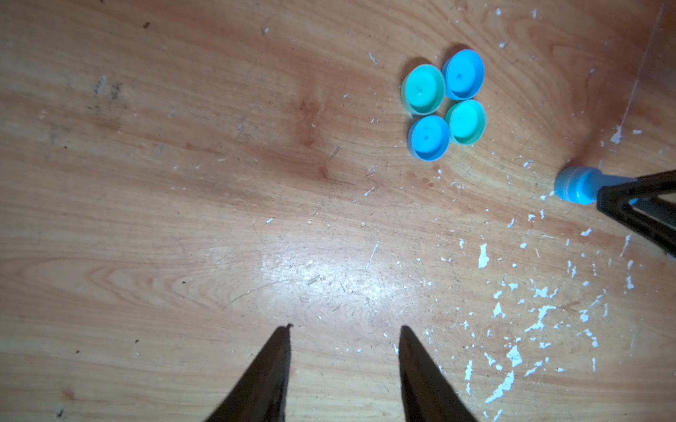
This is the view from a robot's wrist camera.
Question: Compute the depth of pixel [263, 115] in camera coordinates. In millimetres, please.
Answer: Roughly 136 millimeters.

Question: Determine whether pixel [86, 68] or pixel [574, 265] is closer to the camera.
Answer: Pixel [86, 68].

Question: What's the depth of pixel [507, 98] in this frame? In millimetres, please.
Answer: Roughly 164 millimeters.

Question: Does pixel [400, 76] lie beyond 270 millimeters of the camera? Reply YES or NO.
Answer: NO.

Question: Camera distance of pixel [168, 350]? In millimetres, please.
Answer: Roughly 156 millimeters.

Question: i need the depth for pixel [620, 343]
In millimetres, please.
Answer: Roughly 249 millimeters.

